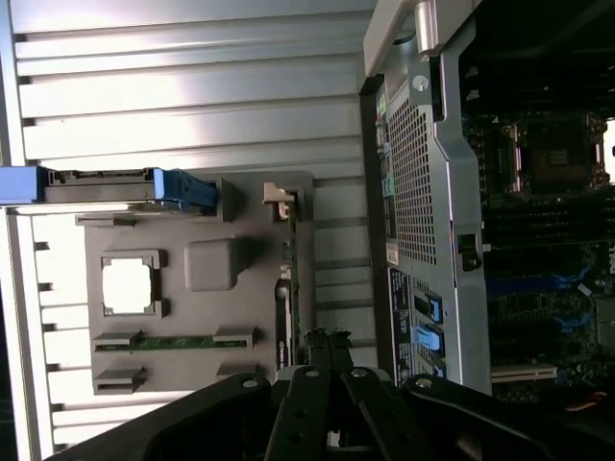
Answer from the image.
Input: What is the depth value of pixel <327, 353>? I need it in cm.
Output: The camera is 13.3 cm from pixel <327, 353>.
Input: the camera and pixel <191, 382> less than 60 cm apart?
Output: yes
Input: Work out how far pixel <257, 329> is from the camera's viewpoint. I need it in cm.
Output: Somewhere near 36.4 cm.
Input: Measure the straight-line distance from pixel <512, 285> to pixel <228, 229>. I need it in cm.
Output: About 27.3 cm.
